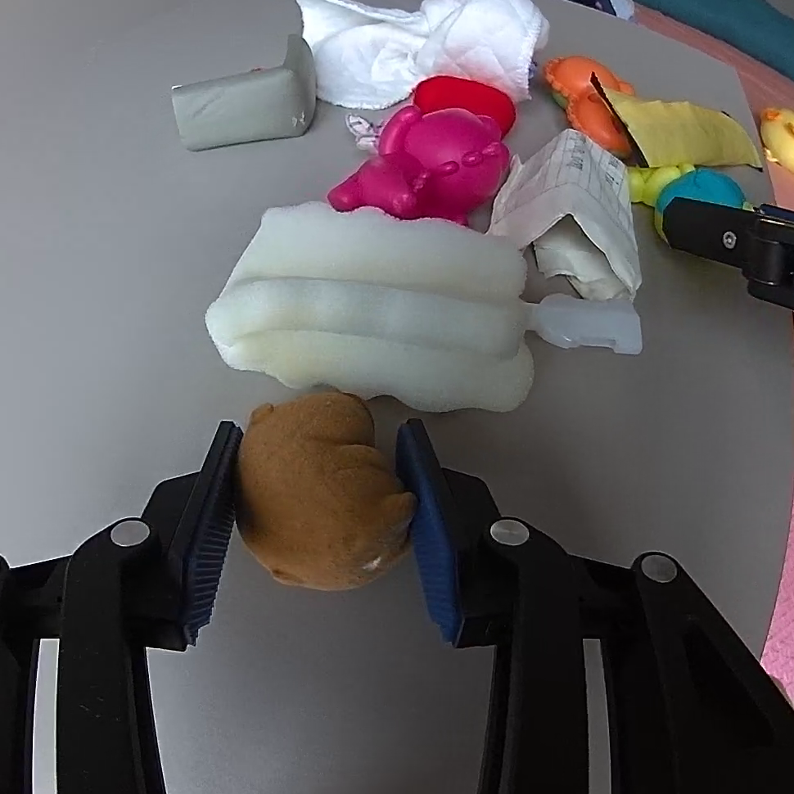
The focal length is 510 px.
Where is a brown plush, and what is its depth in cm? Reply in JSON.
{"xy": [322, 507], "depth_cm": 9.0}
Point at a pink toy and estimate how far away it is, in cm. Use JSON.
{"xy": [441, 164], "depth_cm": 15.2}
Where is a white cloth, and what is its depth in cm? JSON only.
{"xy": [372, 52], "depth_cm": 23.1}
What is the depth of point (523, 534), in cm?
7.4
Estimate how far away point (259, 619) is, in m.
0.102
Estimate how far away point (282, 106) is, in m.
0.201
